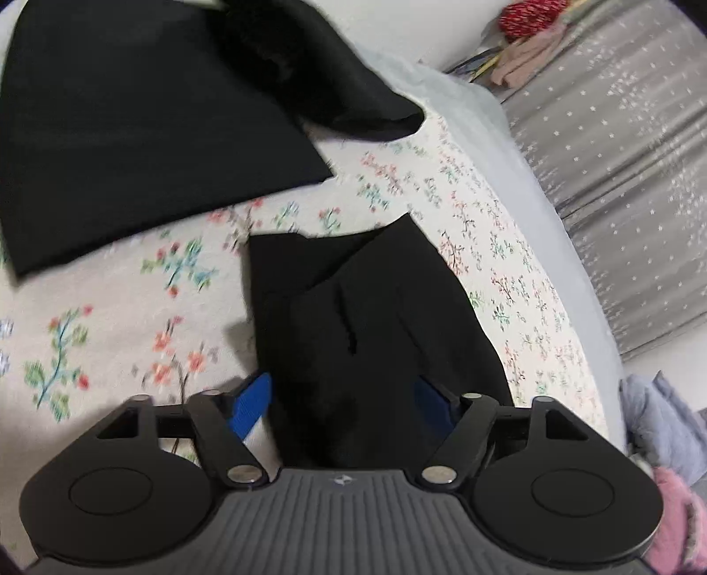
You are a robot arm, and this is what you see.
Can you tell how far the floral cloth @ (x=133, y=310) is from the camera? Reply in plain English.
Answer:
The depth of the floral cloth @ (x=133, y=310) is 0.13 m.
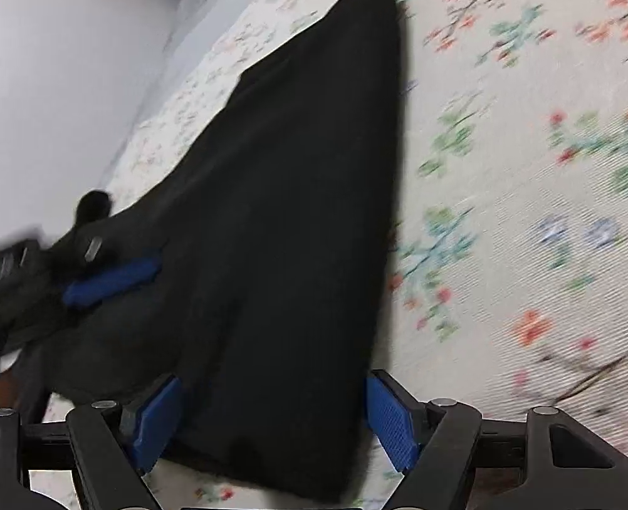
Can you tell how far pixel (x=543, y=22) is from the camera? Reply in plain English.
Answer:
The depth of pixel (x=543, y=22) is 0.16 m.
